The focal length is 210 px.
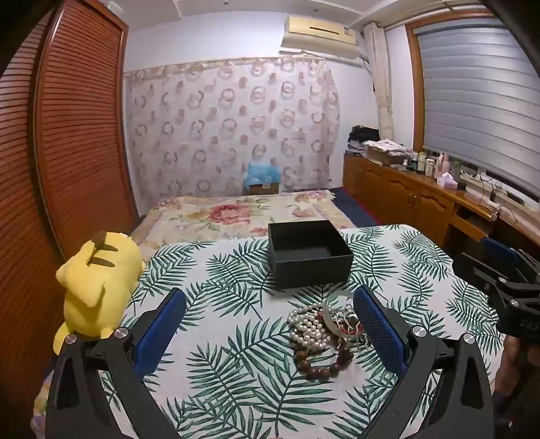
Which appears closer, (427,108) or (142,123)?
(427,108)

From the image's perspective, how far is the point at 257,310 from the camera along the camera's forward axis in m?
0.291

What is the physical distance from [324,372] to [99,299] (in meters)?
0.537

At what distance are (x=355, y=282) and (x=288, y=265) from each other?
5.18 inches

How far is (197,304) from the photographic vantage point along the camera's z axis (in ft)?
0.978

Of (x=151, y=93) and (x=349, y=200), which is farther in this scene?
(x=151, y=93)

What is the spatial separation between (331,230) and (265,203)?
3.438 feet

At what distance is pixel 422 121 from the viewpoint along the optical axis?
4.656ft

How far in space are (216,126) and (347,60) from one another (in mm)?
1758

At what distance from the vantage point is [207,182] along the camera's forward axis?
213.5 cm

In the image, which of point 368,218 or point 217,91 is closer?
point 368,218

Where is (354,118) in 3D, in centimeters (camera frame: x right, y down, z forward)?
(100.6, -131.9, 206.5)

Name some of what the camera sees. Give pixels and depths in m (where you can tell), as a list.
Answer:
- yellow plush toy [98,287]: 0.397 m
- leaf-patterned white tablecloth [236,371]: 0.203 m
- open black square box [309,257]

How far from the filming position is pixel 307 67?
1.726 meters

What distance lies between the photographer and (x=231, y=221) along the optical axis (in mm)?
1212

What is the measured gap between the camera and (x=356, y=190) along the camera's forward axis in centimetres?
214.9

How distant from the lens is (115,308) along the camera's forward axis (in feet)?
1.433

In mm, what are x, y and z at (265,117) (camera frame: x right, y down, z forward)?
(-52, -1181, 1950)
